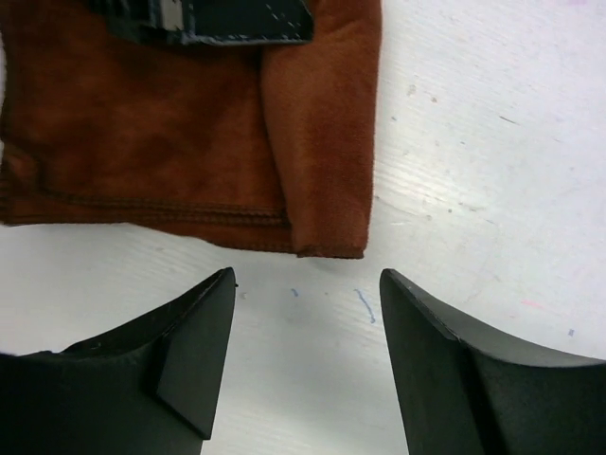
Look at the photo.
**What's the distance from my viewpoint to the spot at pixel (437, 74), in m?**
Approx. 0.225 metres

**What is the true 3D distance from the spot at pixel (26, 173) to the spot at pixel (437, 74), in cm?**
Approx. 24.2 centimetres

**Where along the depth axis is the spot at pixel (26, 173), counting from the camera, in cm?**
Approx. 19.9 centimetres

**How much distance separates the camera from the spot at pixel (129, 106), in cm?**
Approx. 20.2 centimetres

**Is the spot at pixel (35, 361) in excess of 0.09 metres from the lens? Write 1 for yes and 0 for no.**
0

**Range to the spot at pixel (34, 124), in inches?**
Approx. 7.8 inches

